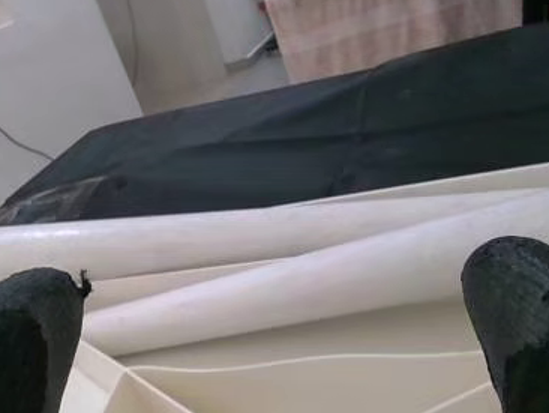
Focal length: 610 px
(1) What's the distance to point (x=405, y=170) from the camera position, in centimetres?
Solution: about 39.3 centimetres
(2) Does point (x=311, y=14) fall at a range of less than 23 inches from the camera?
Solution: no
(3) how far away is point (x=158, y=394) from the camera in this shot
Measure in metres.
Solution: about 0.226 metres
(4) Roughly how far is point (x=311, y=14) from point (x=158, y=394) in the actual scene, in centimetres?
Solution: about 120.4 centimetres
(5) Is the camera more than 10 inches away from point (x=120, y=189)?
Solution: yes
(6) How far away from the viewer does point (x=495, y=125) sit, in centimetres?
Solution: about 41.5 centimetres
